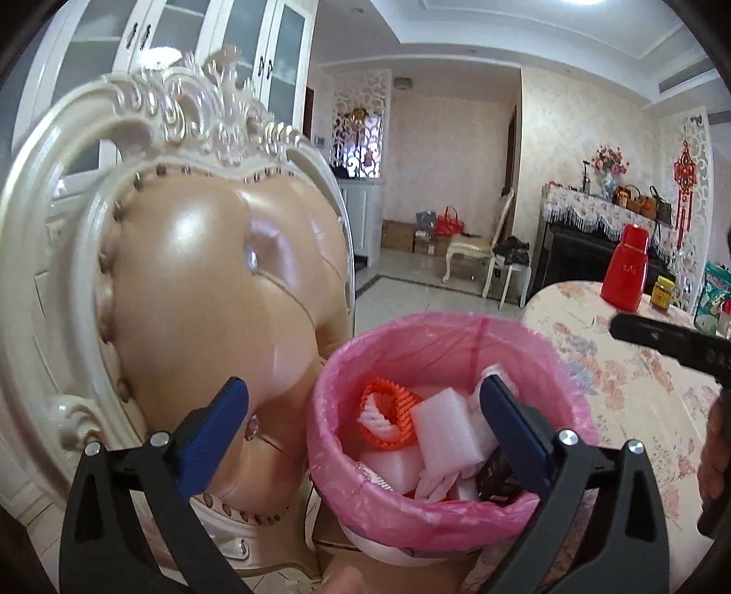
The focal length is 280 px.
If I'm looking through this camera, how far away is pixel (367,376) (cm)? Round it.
Approximately 29 centimeters.
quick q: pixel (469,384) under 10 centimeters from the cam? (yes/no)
No.
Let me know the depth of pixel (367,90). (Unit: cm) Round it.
Close to 275 centimeters.
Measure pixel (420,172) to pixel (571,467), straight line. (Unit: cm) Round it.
The distance is about 433 centimeters.
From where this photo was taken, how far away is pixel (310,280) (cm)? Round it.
The camera is 28 centimeters from pixel (310,280).
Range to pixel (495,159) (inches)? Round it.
Maybe 130 inches.
